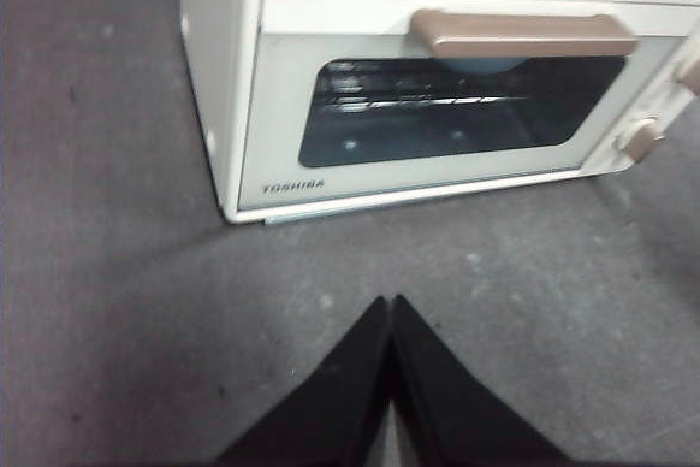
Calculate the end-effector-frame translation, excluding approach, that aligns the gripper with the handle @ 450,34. 27 millimetres to the right, 44 millimetres up
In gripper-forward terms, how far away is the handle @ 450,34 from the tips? about 166 millimetres
